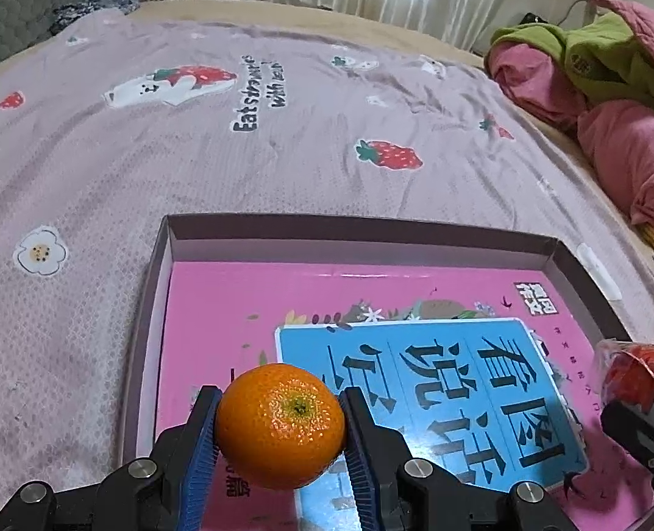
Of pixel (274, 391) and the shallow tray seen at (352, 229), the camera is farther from the shallow tray seen at (352, 229).
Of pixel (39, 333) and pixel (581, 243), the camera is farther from pixel (581, 243).
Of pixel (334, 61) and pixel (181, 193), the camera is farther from pixel (334, 61).
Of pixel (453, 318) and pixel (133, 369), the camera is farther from pixel (453, 318).
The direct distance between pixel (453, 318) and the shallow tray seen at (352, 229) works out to 83 millimetres.
